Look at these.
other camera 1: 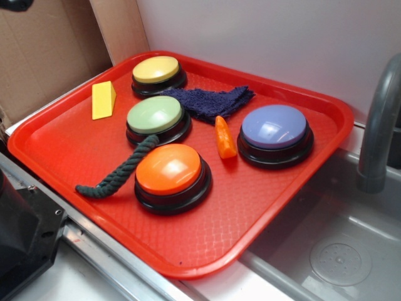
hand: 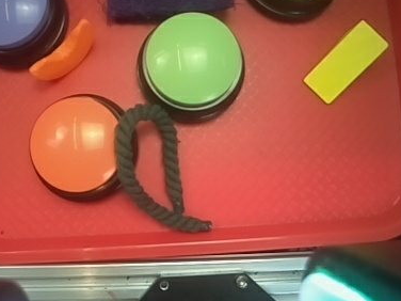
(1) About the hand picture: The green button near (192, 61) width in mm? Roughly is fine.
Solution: 78mm or so.
